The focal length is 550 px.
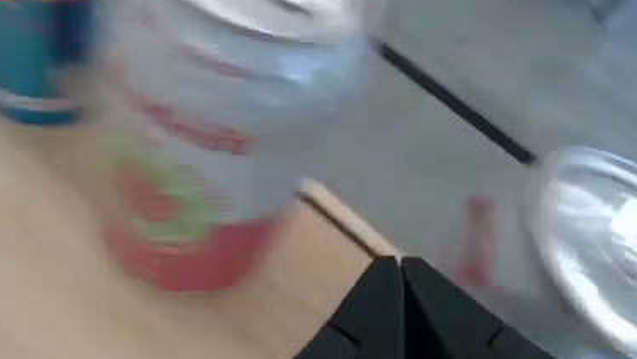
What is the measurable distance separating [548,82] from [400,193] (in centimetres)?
104.8

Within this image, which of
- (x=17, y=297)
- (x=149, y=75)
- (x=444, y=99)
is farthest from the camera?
(x=444, y=99)

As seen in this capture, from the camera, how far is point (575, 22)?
250.0 centimetres

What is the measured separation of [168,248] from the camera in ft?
0.58

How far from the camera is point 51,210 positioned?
0.21 metres

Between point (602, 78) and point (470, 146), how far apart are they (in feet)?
3.42

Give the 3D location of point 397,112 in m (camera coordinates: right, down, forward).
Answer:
(0.241, -0.202, 1.653)

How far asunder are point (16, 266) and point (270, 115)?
12.6 cm

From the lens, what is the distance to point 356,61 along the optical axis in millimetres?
134

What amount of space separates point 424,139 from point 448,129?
115 millimetres

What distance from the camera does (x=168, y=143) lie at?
5.40 inches

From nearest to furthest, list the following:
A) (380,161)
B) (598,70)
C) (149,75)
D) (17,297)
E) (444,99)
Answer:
(149,75), (17,297), (380,161), (444,99), (598,70)

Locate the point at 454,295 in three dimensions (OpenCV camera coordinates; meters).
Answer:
(0.021, 0.018, 0.084)

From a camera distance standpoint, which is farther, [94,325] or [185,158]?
[94,325]

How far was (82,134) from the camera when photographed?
0.24 meters

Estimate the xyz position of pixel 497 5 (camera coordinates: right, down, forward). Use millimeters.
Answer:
(776, -751, 2335)

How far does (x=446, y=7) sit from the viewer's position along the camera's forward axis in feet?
7.15

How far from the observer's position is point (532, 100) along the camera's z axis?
2.00m

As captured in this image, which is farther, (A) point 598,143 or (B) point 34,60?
(A) point 598,143

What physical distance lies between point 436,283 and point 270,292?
14.0 centimetres

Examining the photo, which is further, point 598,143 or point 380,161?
point 598,143

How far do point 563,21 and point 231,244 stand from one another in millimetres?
2680

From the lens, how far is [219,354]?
0.659 feet
